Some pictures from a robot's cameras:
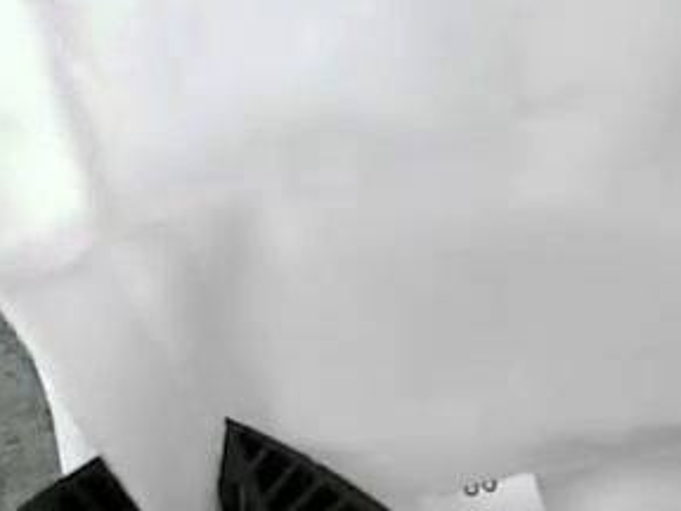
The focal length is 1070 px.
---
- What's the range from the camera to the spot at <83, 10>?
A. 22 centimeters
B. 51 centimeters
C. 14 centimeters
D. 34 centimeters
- C
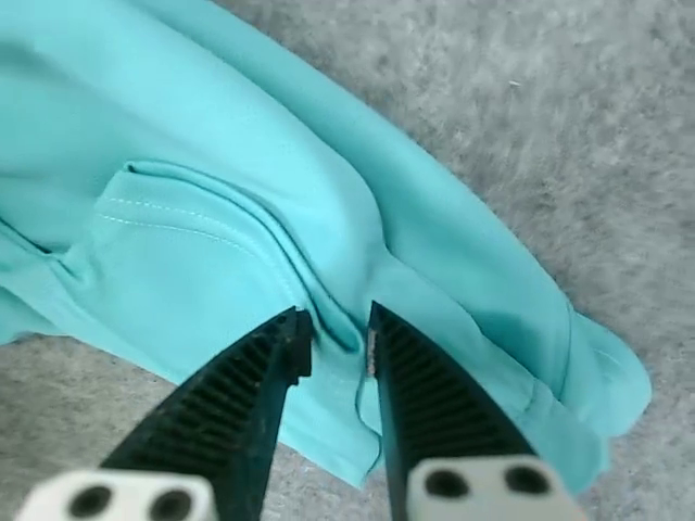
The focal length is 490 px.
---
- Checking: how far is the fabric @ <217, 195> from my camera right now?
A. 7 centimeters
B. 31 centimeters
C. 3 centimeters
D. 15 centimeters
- D
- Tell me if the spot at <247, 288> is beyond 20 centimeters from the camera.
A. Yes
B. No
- B
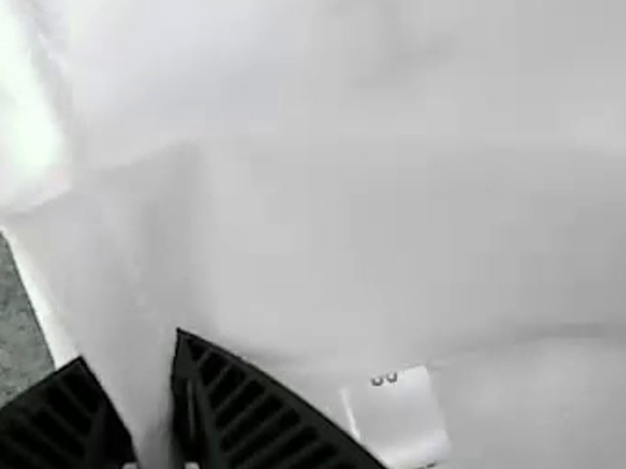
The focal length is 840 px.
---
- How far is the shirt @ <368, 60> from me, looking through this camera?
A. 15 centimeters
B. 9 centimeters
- A
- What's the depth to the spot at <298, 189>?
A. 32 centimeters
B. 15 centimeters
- B
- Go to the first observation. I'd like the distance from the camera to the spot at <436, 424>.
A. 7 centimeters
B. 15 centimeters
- B
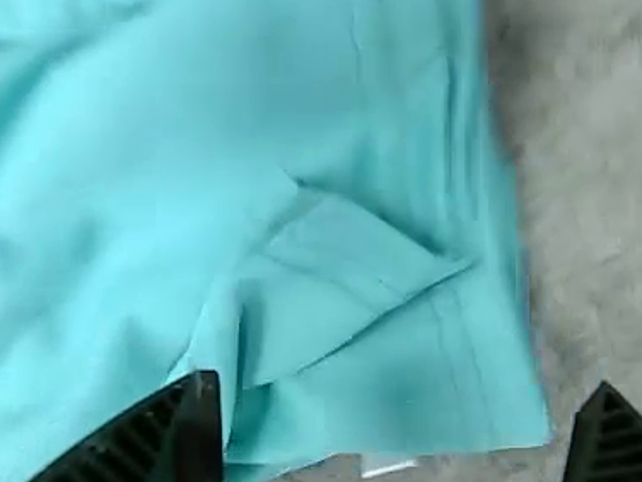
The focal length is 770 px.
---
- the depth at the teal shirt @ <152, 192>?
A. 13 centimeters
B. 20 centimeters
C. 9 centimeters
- B
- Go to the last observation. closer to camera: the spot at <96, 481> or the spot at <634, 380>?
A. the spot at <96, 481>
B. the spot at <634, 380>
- A
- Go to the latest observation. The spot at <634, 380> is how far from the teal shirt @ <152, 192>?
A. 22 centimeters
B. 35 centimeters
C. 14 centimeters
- C
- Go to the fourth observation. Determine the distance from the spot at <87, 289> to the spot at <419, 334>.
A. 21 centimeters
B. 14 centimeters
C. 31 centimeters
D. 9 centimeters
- D
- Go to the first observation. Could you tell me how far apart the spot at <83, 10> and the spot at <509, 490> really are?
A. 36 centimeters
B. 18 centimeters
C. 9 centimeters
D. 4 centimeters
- C
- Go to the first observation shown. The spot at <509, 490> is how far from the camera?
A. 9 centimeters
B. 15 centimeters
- B
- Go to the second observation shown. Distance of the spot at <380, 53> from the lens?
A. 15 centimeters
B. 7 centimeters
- A
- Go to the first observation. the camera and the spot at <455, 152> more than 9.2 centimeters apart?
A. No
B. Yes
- B
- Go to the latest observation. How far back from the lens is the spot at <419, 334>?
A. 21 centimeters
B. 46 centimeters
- A
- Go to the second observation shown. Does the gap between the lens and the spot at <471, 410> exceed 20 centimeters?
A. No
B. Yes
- A
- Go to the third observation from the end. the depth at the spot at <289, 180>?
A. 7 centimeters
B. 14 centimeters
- B
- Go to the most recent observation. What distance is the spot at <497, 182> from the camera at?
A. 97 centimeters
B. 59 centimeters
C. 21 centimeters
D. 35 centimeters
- C
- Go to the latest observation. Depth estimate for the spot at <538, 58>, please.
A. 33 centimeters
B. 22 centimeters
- B
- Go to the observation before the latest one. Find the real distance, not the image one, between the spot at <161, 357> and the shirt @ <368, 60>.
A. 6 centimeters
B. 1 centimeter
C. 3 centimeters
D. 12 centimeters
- A
